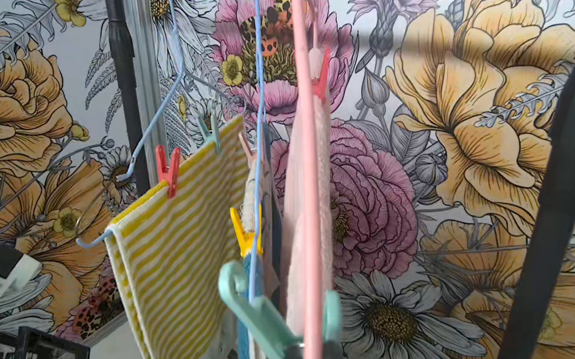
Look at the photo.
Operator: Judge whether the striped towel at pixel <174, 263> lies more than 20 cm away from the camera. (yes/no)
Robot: yes
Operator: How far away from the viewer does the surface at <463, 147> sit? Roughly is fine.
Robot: 52 cm
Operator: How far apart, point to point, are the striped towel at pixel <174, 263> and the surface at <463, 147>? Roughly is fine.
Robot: 43 cm
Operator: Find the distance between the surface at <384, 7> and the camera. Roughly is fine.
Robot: 53 cm
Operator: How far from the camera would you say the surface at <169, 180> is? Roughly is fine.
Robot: 38 cm
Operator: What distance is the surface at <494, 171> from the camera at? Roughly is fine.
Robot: 51 cm
